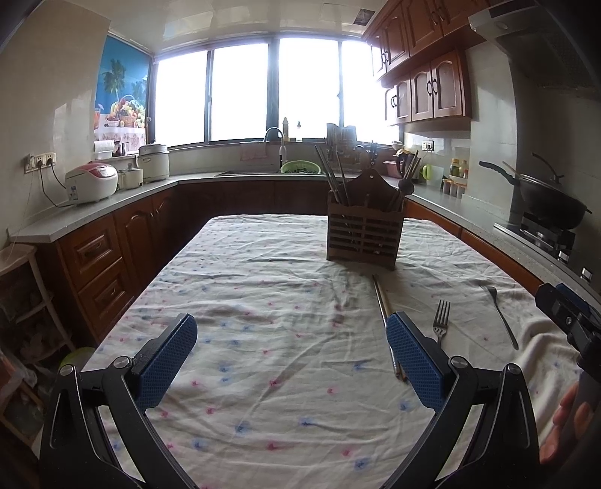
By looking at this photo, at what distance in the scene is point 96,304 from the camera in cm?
73.4

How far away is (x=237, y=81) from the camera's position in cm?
184.6

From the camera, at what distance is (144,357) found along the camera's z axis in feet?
0.214

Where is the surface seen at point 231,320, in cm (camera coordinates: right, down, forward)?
(-7.7, 9.7, 29.1)

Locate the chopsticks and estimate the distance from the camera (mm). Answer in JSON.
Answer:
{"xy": [380, 299], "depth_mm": 331}

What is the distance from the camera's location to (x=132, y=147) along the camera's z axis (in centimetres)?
171.3

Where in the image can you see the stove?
[543, 237]

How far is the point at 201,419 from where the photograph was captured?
0.156m

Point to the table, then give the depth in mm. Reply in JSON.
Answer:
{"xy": [262, 293], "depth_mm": 350}

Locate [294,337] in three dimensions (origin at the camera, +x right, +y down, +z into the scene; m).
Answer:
(0.006, 0.110, 0.266)

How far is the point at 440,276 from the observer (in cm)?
38.9

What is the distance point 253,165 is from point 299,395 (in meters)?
2.000

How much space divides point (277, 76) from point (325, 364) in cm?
239.5

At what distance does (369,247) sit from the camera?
0.427 m

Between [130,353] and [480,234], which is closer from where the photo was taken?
[130,353]

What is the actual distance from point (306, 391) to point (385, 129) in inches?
94.77

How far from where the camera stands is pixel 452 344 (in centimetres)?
22.9

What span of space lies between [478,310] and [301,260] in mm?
351

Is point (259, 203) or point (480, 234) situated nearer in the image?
point (480, 234)

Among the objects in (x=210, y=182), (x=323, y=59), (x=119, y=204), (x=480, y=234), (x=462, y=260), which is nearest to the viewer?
(x=462, y=260)
